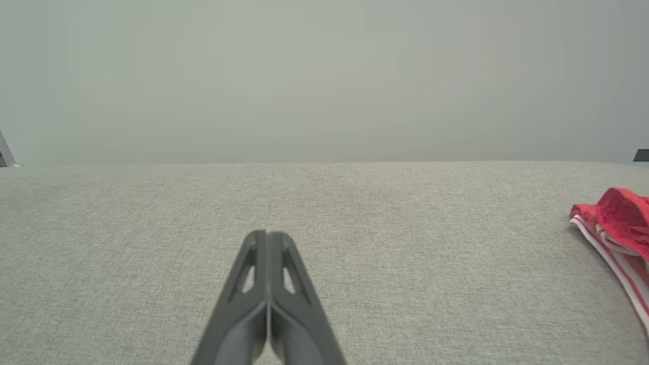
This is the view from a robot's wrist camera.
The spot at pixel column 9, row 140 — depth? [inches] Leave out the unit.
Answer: 29.0
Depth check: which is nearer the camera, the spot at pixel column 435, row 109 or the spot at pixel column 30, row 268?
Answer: spot at pixel column 30, row 268
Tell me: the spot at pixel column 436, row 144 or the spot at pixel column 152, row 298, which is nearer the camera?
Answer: spot at pixel column 152, row 298
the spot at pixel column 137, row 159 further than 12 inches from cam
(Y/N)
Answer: Y
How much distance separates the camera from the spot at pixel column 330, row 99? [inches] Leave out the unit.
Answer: 25.2
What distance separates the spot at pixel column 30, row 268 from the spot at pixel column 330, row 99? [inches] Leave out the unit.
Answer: 18.9
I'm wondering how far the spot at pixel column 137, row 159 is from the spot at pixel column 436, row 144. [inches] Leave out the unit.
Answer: 21.5
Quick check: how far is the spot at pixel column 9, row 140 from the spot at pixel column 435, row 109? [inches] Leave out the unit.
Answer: 33.1
